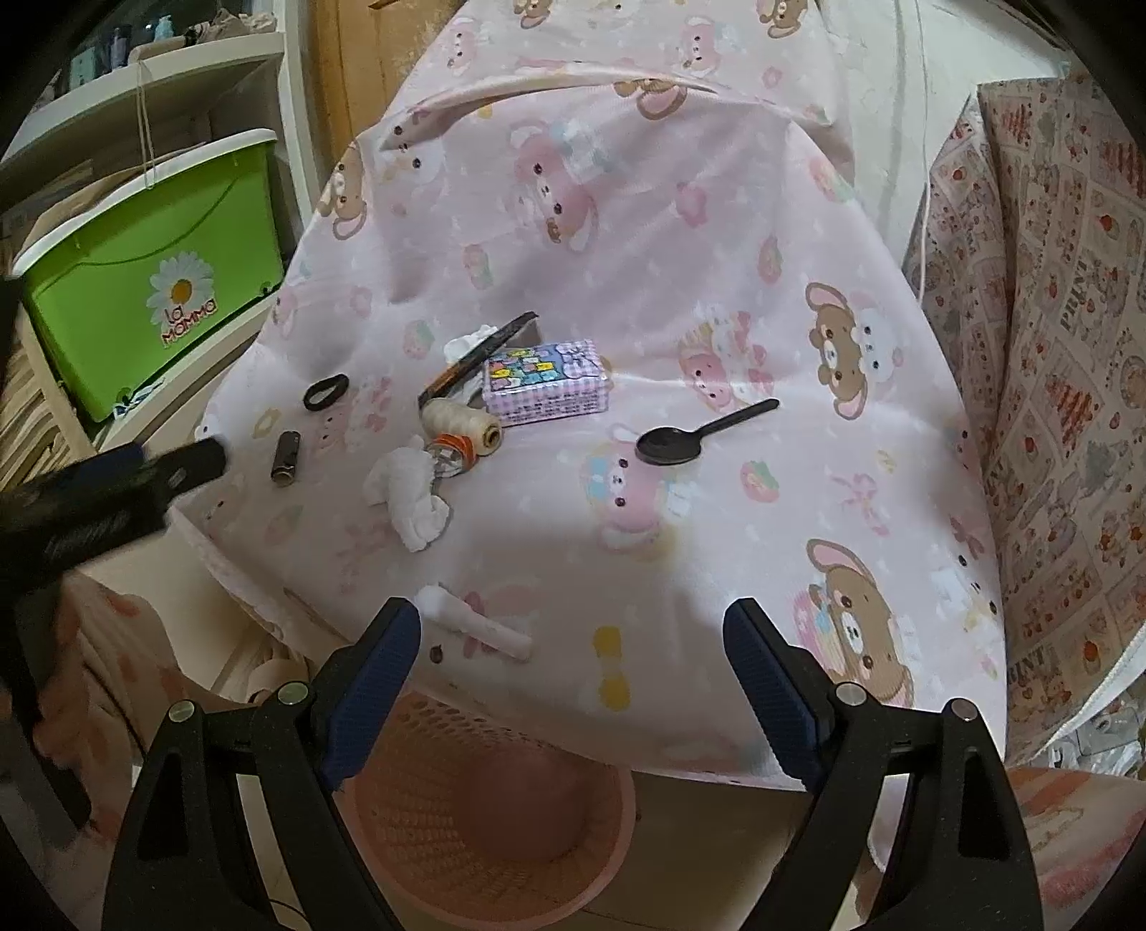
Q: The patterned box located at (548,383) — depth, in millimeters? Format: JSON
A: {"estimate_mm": 250}
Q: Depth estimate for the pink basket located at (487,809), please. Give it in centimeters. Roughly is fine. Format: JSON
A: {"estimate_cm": 43}
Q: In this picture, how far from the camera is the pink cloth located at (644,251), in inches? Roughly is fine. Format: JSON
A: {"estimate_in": 9}
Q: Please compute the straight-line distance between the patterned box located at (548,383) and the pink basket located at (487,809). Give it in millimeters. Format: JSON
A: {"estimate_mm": 510}
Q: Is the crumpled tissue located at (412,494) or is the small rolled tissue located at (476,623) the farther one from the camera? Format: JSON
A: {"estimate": "crumpled tissue"}
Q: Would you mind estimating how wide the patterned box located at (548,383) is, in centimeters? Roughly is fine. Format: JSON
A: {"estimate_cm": 7}
